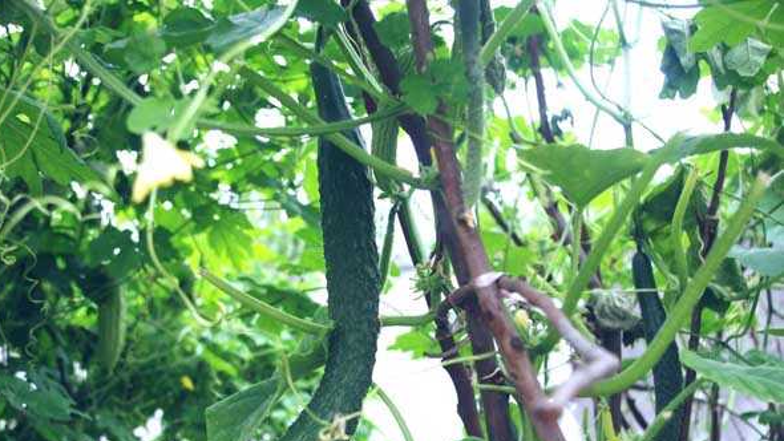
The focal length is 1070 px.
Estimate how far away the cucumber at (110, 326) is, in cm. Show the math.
Endpoints: (111, 286), (111, 369)
Actual size ≈ 10.3 cm
Apparent size = 369 − 286 = 83 px
Depth = focal length × actual size / apparent size = 1070 × 10.3 / 83 = 132.8 cm
